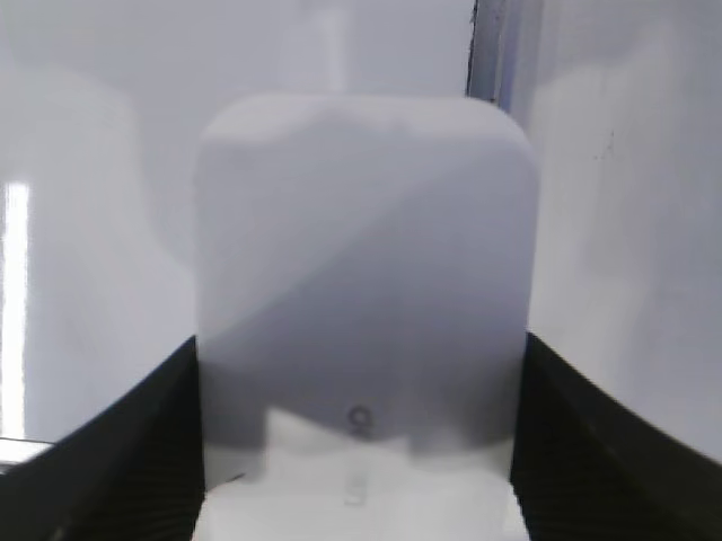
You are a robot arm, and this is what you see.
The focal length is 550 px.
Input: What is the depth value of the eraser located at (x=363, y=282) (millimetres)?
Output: Around 102 mm.
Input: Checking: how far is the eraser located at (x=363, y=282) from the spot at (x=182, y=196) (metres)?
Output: 0.161 m
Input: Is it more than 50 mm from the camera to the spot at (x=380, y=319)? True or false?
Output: true
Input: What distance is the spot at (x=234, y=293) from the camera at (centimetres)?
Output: Roughly 10.2 cm from the viewpoint.
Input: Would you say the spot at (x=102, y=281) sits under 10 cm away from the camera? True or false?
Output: false
